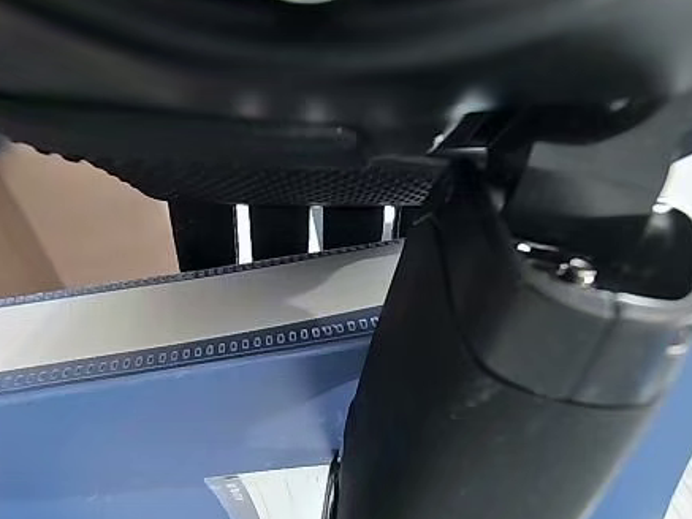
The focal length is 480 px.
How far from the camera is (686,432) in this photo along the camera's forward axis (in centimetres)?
11.3

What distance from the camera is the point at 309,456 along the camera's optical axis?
104mm

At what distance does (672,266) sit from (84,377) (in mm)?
107

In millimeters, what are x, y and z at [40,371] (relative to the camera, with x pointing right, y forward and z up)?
(-67, 102, -25)

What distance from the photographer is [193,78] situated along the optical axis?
0.182 ft

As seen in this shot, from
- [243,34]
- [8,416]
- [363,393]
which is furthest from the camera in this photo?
[8,416]

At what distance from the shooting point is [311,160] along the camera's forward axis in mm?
68

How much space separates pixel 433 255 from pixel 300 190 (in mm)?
31

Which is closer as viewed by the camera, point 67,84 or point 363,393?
point 67,84

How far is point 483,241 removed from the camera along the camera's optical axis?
0.059 meters

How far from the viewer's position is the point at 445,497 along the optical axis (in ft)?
0.230

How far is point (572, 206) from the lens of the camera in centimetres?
6.1

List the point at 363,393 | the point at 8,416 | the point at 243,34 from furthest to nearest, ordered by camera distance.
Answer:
the point at 8,416 → the point at 363,393 → the point at 243,34

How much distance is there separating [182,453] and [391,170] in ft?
0.255

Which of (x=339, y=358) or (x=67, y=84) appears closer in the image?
(x=67, y=84)

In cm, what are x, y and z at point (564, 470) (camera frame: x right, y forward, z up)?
(2.9, 6.3, -2.8)

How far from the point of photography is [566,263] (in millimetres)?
62

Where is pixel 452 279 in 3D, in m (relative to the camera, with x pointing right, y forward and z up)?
(0.013, 0.062, -0.003)

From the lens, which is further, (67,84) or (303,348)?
(303,348)

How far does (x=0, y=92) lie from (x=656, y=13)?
0.234ft

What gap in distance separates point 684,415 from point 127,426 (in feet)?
0.407

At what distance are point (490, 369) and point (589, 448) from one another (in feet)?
0.058

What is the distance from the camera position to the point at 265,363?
9.1 cm
